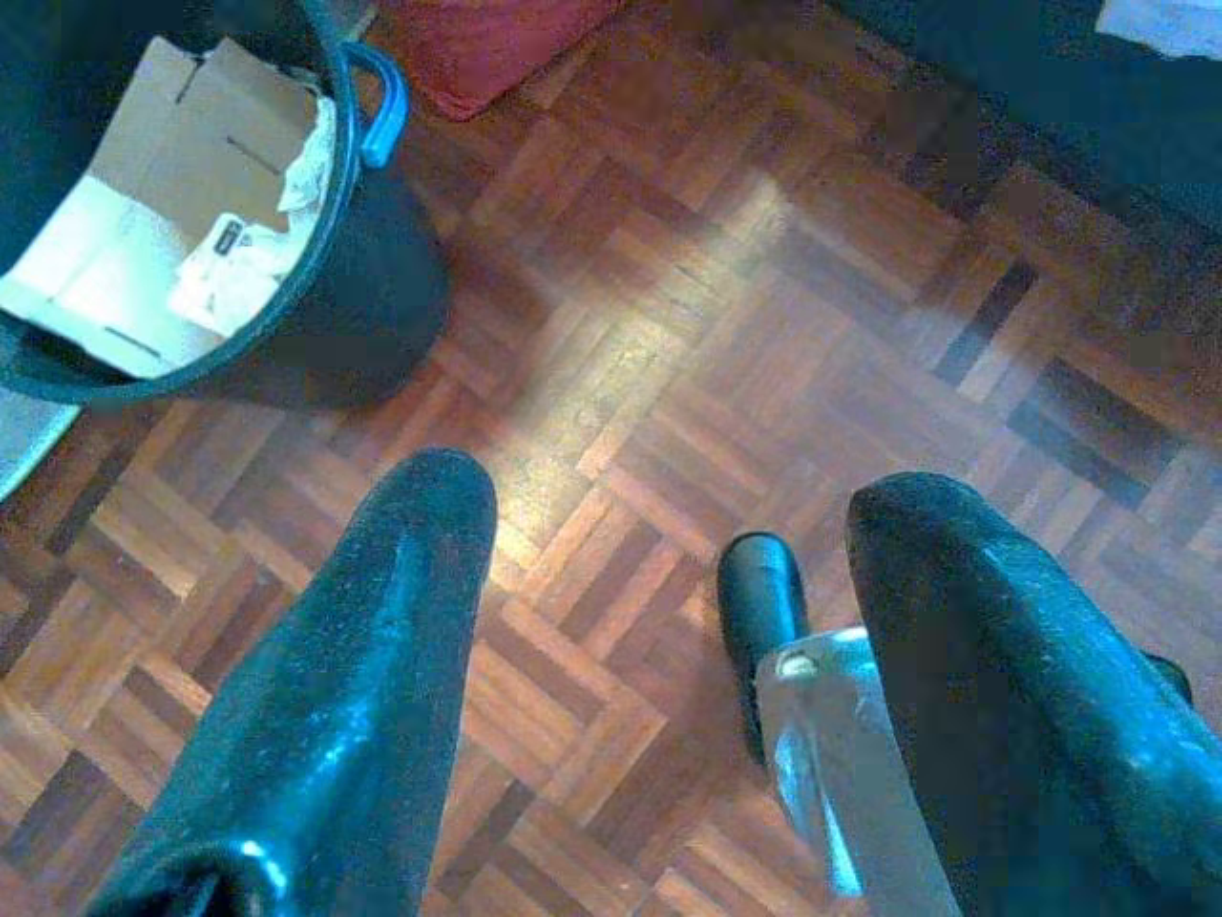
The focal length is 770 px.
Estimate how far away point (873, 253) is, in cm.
66.6
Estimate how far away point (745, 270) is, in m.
0.676
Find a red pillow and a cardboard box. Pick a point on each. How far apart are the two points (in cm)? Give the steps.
Red pillow: at (468, 48), depth ~ 63.9 cm
Cardboard box: at (201, 142), depth ~ 53.1 cm
Difference in the image plane ~ 20.6 cm
Depth difference = 63.9 - 53.1 = 10.8 cm
Total distance = sqrt(difference in the image plane**2 + depth difference**2) = sqrt(20.6**2 + 10.8**2) = 23.3 cm
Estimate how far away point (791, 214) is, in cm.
67.6
